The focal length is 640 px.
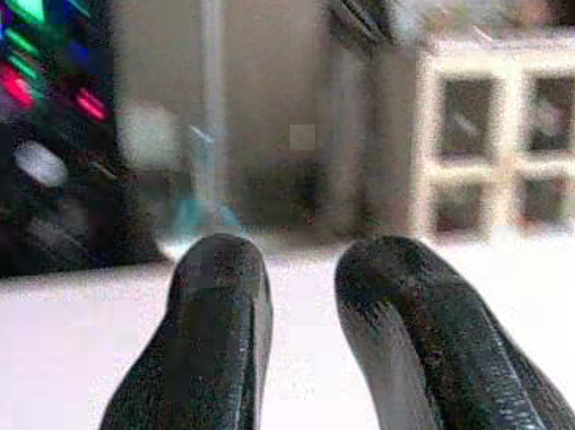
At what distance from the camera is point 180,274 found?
9.0 cm

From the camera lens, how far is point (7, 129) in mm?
898

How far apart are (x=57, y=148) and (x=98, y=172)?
0.068 m

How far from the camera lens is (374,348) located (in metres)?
0.087

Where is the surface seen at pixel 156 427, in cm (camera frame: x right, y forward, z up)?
(-1.3, 6.1, -2.0)

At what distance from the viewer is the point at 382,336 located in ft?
0.265

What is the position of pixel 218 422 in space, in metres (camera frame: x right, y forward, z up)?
(-0.007, 0.060, -0.020)

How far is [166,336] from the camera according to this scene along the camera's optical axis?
0.074 metres

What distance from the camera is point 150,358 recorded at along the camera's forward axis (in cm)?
7.1

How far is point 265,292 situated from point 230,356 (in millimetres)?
24

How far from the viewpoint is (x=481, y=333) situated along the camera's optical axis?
0.070 metres

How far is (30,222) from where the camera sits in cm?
92.4

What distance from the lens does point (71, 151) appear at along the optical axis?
0.913m

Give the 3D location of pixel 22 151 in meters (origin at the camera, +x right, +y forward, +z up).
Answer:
(-0.379, 0.899, 0.091)

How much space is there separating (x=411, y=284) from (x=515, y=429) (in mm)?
24
